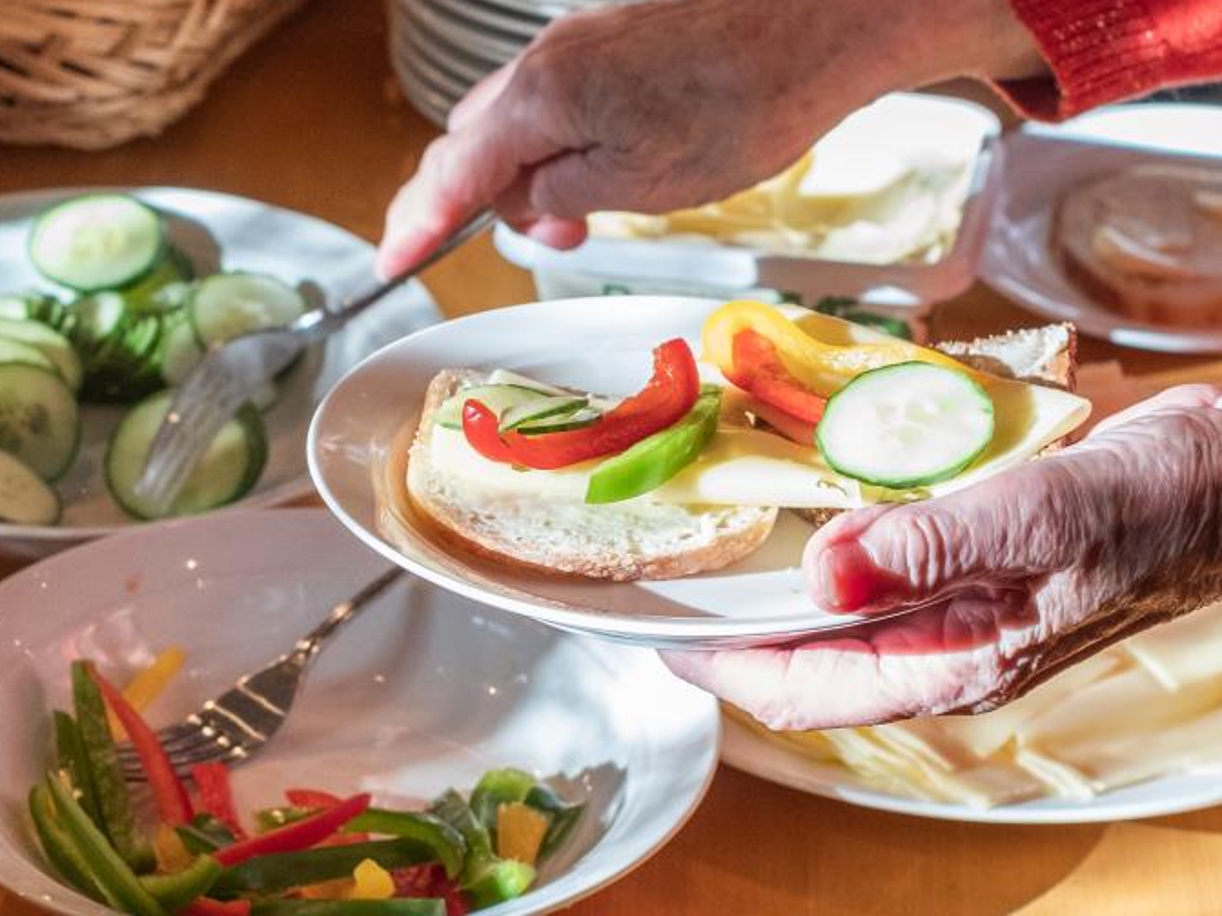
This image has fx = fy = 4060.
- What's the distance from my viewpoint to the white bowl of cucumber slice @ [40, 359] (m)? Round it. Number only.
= 1.28
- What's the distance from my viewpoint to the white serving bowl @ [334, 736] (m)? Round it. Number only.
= 1.16
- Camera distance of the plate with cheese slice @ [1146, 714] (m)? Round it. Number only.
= 1.15
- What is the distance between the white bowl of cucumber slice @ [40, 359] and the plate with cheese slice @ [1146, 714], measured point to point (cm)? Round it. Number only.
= 37
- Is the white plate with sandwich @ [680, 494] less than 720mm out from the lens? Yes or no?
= no
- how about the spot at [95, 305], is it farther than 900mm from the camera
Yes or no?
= yes
